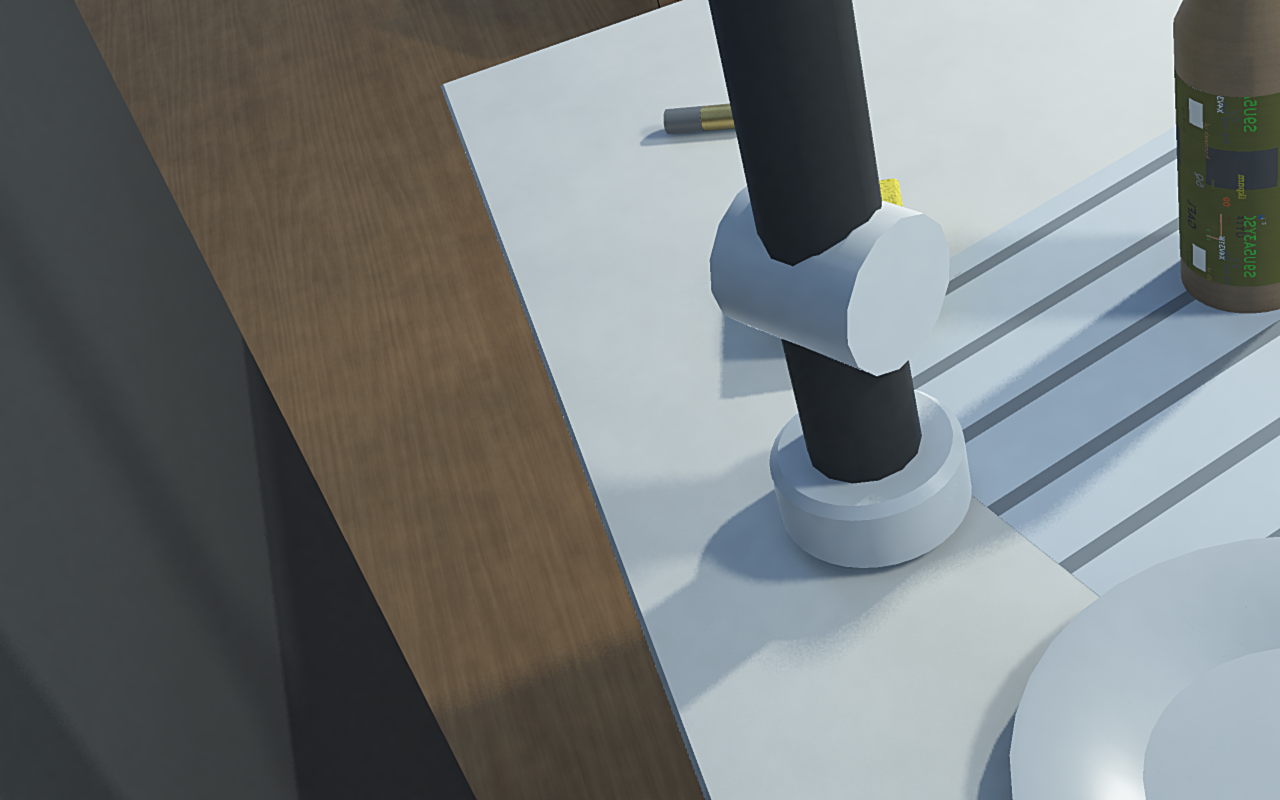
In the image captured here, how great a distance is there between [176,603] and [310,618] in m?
0.30

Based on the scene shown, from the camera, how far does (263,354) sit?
6.980 feet

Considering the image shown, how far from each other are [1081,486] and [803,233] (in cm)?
17.9

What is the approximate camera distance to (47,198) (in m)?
0.75

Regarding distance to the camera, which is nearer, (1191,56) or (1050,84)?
(1191,56)

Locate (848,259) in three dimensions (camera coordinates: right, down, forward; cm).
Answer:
(7.2, -4.8, 56.6)

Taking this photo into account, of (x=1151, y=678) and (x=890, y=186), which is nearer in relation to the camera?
(x=1151, y=678)

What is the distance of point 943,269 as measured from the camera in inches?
23.60

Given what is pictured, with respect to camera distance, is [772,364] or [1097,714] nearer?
[1097,714]

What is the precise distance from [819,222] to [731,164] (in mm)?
345

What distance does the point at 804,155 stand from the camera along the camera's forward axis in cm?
54.8

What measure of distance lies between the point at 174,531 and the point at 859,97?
15.49 inches

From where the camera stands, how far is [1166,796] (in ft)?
1.79

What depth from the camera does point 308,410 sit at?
2.01 meters

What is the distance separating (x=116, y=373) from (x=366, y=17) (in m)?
2.17

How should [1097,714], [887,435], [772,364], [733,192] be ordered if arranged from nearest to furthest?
[1097,714]
[887,435]
[772,364]
[733,192]

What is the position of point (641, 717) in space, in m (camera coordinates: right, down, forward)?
(0.001, 0.296, 1.531)

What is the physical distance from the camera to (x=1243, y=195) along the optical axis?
0.68 metres

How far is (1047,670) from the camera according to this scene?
581 millimetres

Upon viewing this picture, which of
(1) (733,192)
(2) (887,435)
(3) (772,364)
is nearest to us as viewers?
(2) (887,435)

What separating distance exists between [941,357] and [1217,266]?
0.12 meters

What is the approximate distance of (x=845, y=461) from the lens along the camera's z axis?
0.64 meters

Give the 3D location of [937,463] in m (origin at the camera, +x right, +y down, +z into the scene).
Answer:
(0.116, 0.025, 0.642)
